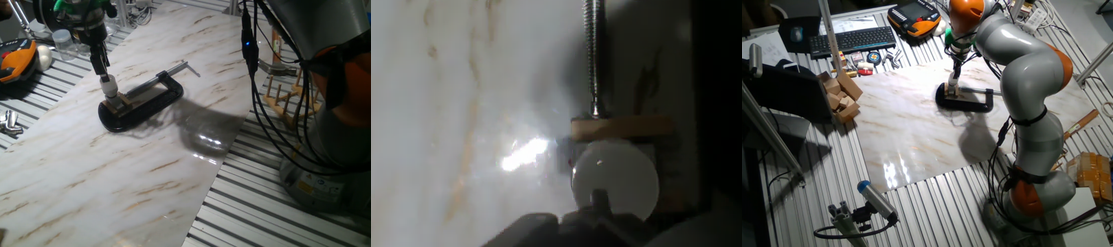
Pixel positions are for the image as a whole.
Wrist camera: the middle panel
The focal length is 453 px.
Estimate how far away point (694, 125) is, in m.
0.35
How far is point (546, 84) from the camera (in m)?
0.35
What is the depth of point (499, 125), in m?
0.35
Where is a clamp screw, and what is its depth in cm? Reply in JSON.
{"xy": [596, 13], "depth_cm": 35.4}
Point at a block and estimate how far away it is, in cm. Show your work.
Location: (621, 128)
Edges: (572, 130), (675, 124)
Size in pixels = √((675 - 572)² + (130 - 124)²) = 103 px
Real size ≈ 7.7 cm
Distance from the camera = focal length × real size / size in pixels = 453 × 7.7 / 103 = 33.9 cm
